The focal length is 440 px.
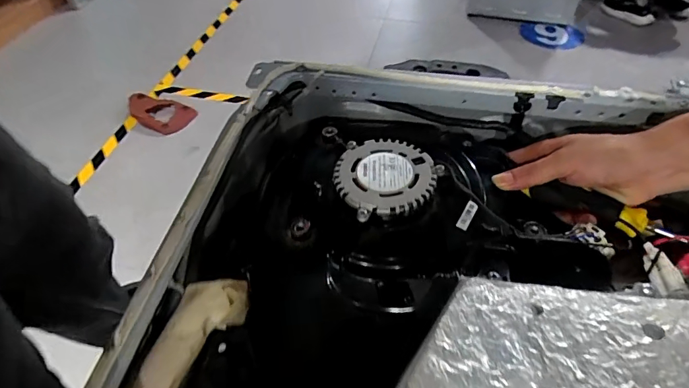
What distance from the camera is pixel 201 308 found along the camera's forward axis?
0.270 meters

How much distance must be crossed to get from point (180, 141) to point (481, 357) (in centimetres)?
150.0

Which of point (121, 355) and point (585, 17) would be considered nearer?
point (121, 355)

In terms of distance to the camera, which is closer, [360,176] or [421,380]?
[421,380]

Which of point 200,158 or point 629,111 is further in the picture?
point 200,158

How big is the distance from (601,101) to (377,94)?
0.653ft

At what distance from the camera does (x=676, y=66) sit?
1766 mm

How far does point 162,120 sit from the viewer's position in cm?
156.8

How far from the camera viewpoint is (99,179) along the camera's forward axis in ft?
4.598

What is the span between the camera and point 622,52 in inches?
73.11

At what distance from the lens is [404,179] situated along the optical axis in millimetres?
347

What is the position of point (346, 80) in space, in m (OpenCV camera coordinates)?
(0.002, -0.109, 0.423)

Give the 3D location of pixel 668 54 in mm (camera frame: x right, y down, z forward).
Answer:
(1315, -566, 1785)

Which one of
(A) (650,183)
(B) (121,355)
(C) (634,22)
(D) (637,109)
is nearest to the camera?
(B) (121,355)

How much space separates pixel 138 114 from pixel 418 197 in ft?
4.707

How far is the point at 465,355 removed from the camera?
247mm

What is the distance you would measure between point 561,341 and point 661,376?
0.050m

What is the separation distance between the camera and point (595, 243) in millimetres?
327

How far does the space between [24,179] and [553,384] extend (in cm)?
42.1

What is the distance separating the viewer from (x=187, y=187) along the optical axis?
160.6 cm

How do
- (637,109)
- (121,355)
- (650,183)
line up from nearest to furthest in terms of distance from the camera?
(121,355) < (650,183) < (637,109)

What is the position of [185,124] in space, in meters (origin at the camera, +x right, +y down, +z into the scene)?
(-0.583, -0.256, 1.618)

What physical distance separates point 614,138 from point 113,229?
149.1cm
